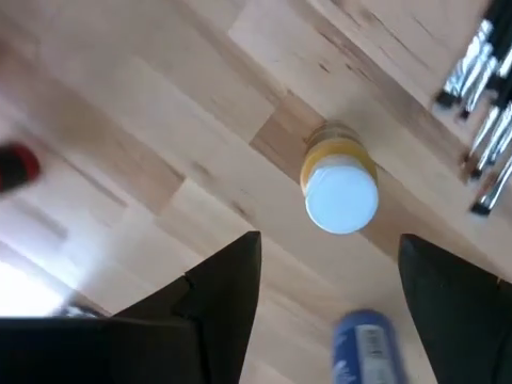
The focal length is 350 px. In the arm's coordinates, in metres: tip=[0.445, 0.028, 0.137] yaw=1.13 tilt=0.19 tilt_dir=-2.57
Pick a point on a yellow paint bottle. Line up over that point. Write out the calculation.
Yellow paint bottle: at (338, 177)
Going straight down, the gripper lands at: (339, 229)
Error right in the image ≈ -0.001 m
Error up in the image ≈ 0.021 m
Image right, in the arm's axes = (cos(yaw), sin(yaw)) = (cos(1.13), sin(1.13)) = (0.427, 0.904)
Image up, in the arm's axes = (-sin(yaw), cos(yaw)) = (-0.904, 0.427)
Move = error right × image right + error up × image up = -0.001 × (0.427, 0.904) + 0.021 × (-0.904, 0.427) = (-0.019, 0.008) m
Target = tip + move = (0.445, 0.028) + (-0.019, 0.008) = (0.426, 0.036) m
Distance to move = √((-0.019)² + 0.008²) = 0.021 m
Lined up before moving (within 0.02 m)? 0.021 ≥ 0.02, so no
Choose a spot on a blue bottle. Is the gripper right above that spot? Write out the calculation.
Blue bottle: at (367, 358)
Going straight down, the gripper lands at: (339, 229)
Error right in the image ≈ 0.017 m
Error up in the image ≈ -0.105 m
Image right, in the arm's axes = (cos(yaw), sin(yaw)) = (cos(1.13), sin(1.13)) = (0.427, 0.904)
Image up, in the arm's axes = (-sin(yaw), cos(yaw)) = (-0.904, 0.427)
Move = error right × image right + error up × image up = 0.017 × (0.427, 0.904) + (-0.105) × (-0.904, 0.427) = (0.102, -0.029) m
Target = tip + move = (0.445, 0.028) + (0.102, -0.029) = (0.547, -0.001) m
Distance to move = √(0.102² + (-0.029)²) = 0.106 m
Lined up (within 0.02 m)? 0.106 ≥ 0.02, so no
